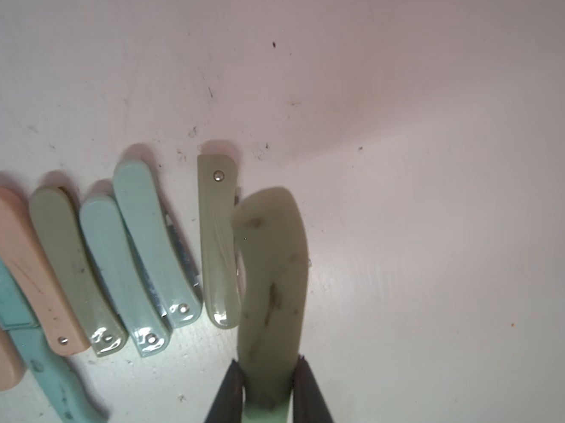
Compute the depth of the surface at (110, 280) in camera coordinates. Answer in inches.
6.4
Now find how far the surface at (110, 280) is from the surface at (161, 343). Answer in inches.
1.9
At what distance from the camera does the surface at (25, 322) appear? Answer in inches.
6.5
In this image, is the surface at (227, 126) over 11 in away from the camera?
no
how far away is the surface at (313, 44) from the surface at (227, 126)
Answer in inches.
2.4
